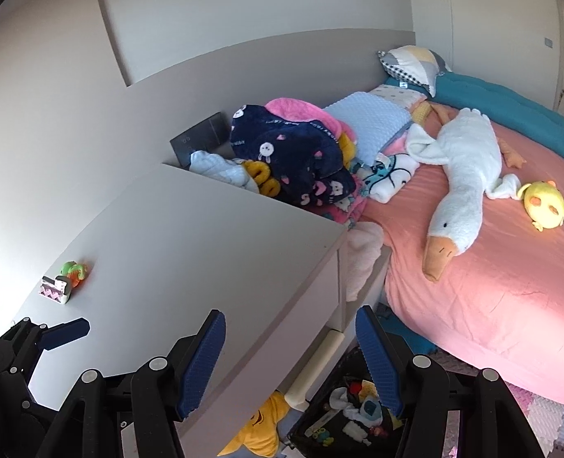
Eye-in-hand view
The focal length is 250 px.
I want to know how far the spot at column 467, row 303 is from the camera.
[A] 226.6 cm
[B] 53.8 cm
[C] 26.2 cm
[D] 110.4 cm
[B] 53.8 cm
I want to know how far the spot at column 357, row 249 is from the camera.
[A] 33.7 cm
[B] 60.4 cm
[B] 60.4 cm
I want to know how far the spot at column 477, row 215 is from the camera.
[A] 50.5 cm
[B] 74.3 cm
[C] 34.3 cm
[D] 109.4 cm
[A] 50.5 cm
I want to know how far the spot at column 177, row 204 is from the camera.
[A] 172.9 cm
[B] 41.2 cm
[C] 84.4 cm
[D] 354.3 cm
[B] 41.2 cm
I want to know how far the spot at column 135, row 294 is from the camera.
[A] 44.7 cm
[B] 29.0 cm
[B] 29.0 cm
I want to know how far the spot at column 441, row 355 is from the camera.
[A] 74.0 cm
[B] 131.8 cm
[A] 74.0 cm
